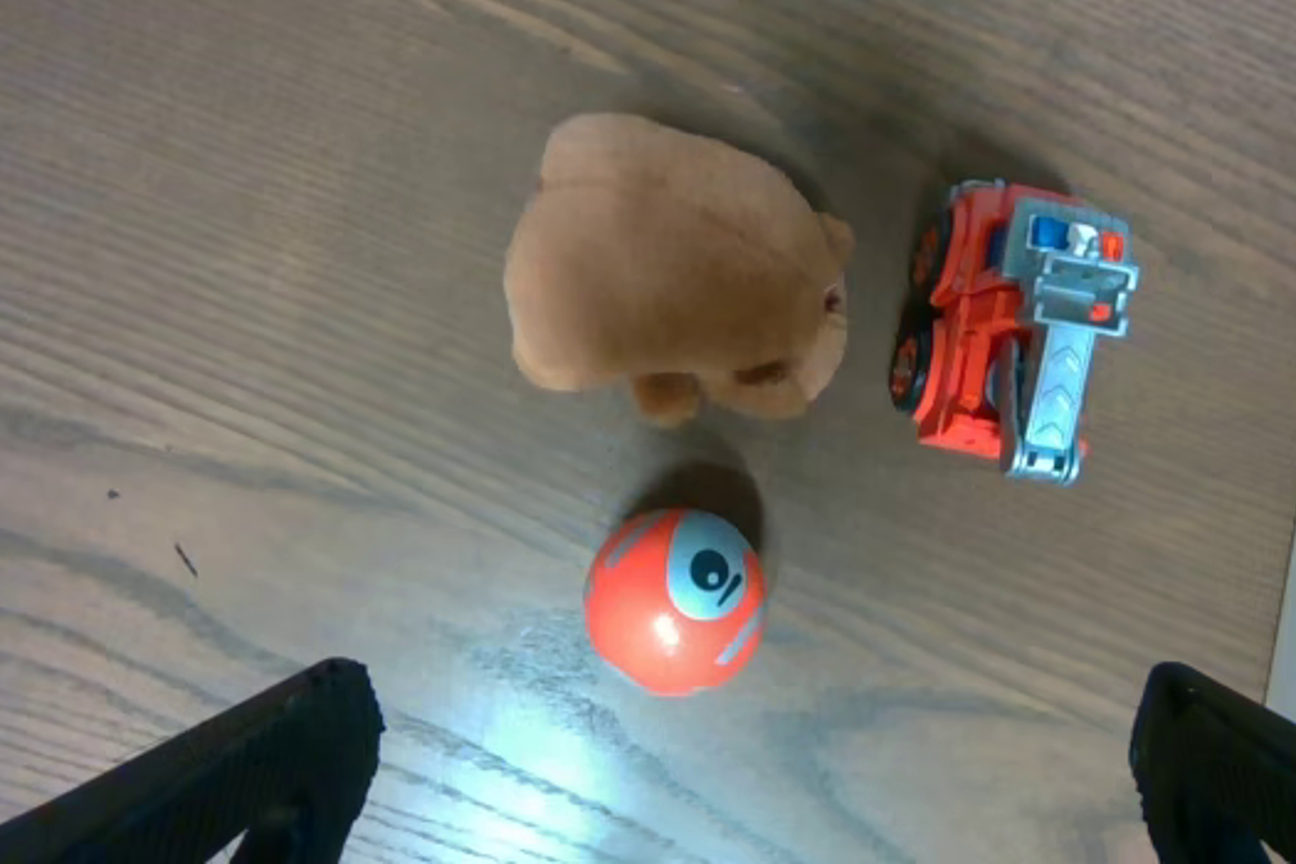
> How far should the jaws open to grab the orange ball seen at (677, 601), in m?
0.054 m.
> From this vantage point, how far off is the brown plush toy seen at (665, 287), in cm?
21.5 cm.
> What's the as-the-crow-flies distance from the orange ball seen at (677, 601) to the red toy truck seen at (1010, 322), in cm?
13.0 cm.
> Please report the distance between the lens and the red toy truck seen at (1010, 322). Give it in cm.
24.2 cm.
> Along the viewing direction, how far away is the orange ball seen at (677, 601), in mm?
234 mm.
